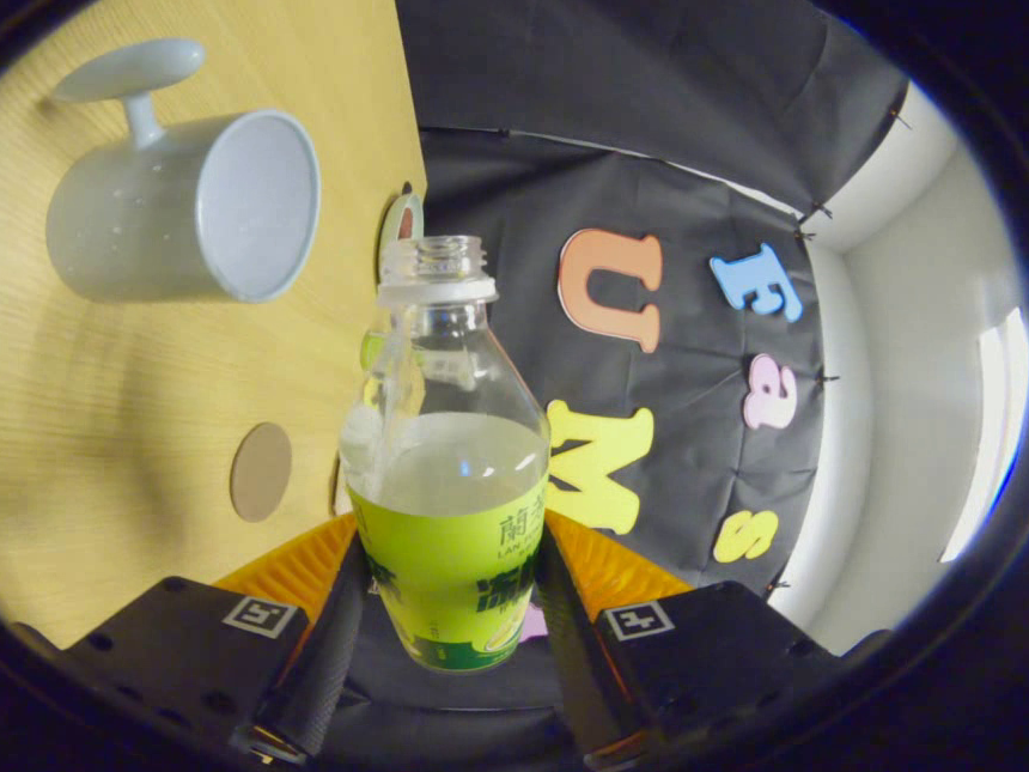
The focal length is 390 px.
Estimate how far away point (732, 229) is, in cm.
87.4
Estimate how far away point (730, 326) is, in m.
0.843
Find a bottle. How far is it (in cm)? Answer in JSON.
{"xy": [445, 431], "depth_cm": 10.0}
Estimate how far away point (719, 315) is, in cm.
84.6
